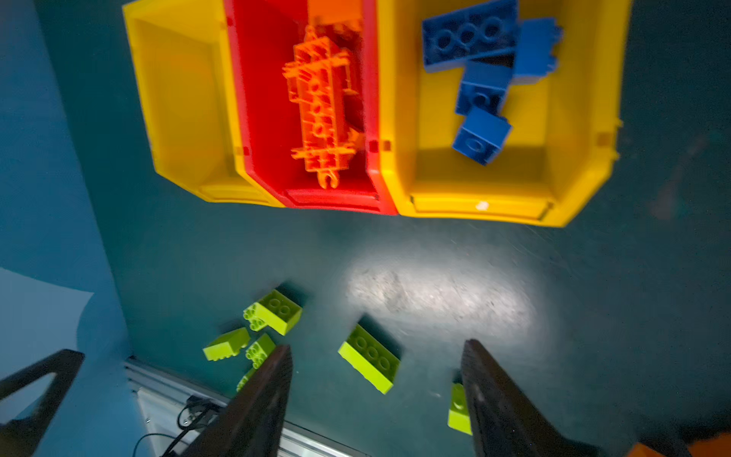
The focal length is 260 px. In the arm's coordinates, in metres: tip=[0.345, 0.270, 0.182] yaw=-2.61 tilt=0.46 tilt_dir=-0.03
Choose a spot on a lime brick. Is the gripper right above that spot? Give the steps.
Lime brick: at (364, 353)
Where the gripper would land: (432, 228)
Error right in the image ≈ -0.062 m
Error up in the image ≈ -0.134 m
Image right, in the arm's axes = (cos(yaw), sin(yaw)) = (cos(-2.61), sin(-2.61)) = (-0.862, -0.507)
Image up, in the arm's axes = (-sin(yaw), cos(yaw)) = (0.507, -0.862)
Move = error right × image right + error up × image up = -0.062 × (-0.862, -0.507) + (-0.134) × (0.507, -0.862) = (-0.014, 0.147) m
Goal = tip + move = (0.345, 0.270) + (-0.014, 0.147) = (0.331, 0.417) m
Distance to move = √((-0.014)² + 0.147²) = 0.148 m
Lined up (within 0.02 m)? 0.148 ≥ 0.02, so no
